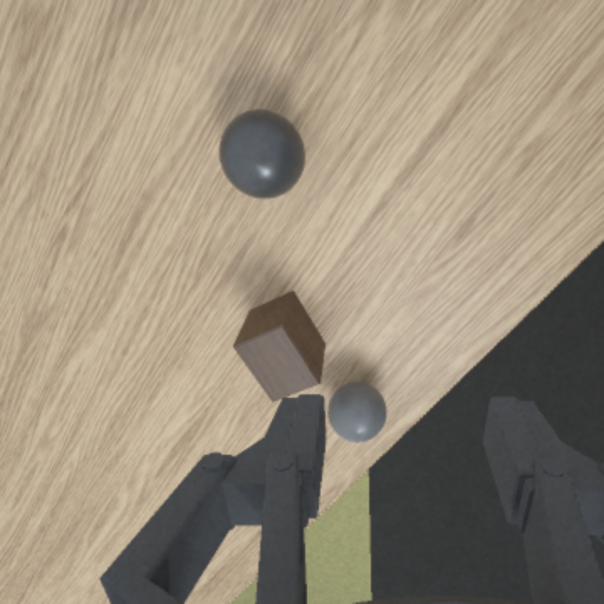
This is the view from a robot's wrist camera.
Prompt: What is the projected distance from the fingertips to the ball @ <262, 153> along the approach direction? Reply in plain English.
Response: Approximately 11.6 cm.

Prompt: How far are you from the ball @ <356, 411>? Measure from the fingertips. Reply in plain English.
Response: The gap is 16.3 cm.

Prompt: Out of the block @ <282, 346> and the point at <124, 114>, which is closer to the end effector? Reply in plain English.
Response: Pretty sure it's the block @ <282, 346>.

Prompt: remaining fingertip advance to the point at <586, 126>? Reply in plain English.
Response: I'd say 16.2 cm.

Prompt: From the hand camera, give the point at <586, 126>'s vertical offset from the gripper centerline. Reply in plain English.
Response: A correction of 5.8 cm up.

